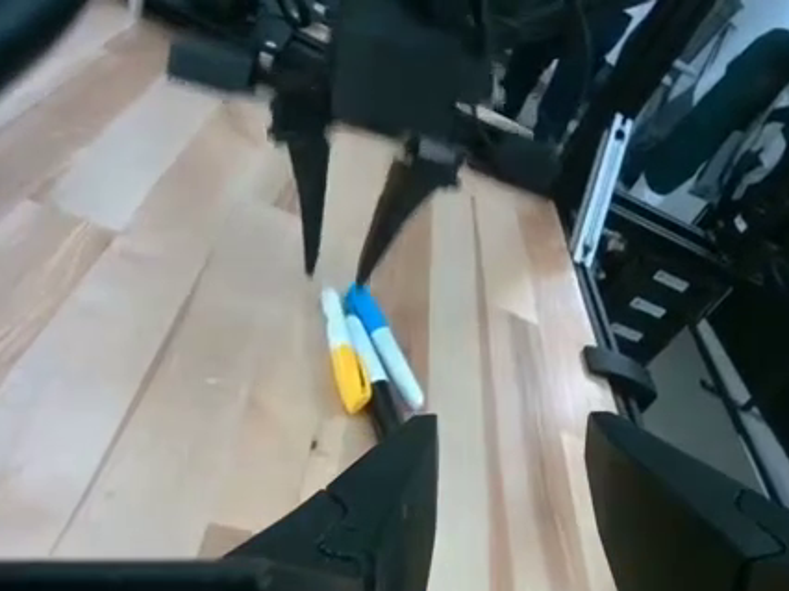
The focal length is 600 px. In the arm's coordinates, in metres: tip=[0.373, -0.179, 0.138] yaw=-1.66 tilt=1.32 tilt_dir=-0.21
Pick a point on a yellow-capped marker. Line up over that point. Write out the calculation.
Yellow-capped marker: pixel (354, 388)
Going straight down, the gripper lands: below the picture
Gap right in the picture ~ -0.009 m
Gap up in the picture ~ 0.150 m
Picture right, in the arm's axes = (cos(yaw), sin(yaw)) = (cos(-1.66), sin(-1.66)) = (-0.089, -0.996)
Picture up, in the arm's axes = (-sin(yaw), cos(yaw)) = (0.996, -0.089)
Move = gap right * picture right + gap up * picture up = -0.009 * (-0.089, -0.996) + 0.150 * (0.996, -0.089) = (0.150, -0.004) m
Target = tip + move = (0.373, -0.179) + (0.150, -0.004) = (0.523, -0.183) m
Distance to move = sqrt(0.150**2 + (-0.004)**2) = 0.150 m
Already lined up (within 0.02 m)? 0.150 >= 0.02, so no
